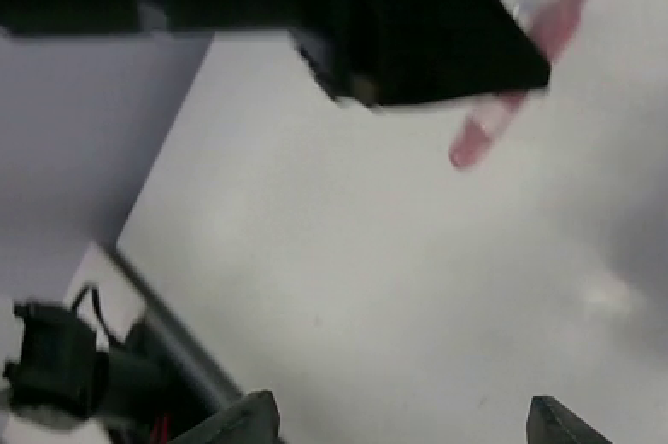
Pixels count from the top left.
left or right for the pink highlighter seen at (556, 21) Right for the pink highlighter seen at (556, 21).
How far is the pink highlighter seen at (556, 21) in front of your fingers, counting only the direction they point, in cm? Approx. 32.6 centimetres.
